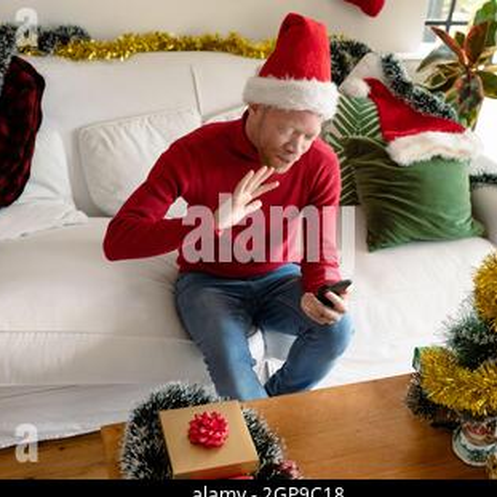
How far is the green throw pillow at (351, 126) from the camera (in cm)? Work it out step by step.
Edges: (341, 94), (358, 203)
Real span ≈ 37.6 cm
Span in pixels = sqrt((358 - 341)^2 + (203 - 94)^2) = 110 px
Focal length ≈ 610 px
Depth = focal length * real span / span in pixels = 610 * 37.6 / 110 = 208.5 cm
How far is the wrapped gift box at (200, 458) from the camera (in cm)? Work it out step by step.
Edges: (164, 439), (253, 440)
Real span ≈ 14.6 cm
Span in pixels = sqrt((253 - 164)^2 + (440 - 439)^2) = 89 px
Depth = focal length * real span / span in pixels = 610 * 14.6 / 89 = 100.1 cm
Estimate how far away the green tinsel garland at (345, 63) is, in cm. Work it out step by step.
Edges: (338, 36), (338, 86)
Real span ≈ 18.7 cm
Span in pixels = 86 - 36 = 50 px
Depth = focal length * real span / span in pixels = 610 * 18.7 / 50 = 228.1 cm
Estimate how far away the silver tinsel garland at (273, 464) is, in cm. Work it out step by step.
Edges: (119, 466), (295, 466)
Real span ≈ 30.7 cm
Span in pixels = 295 - 119 = 176 px
Depth = focal length * real span / span in pixels = 610 * 30.7 / 176 = 106.4 cm
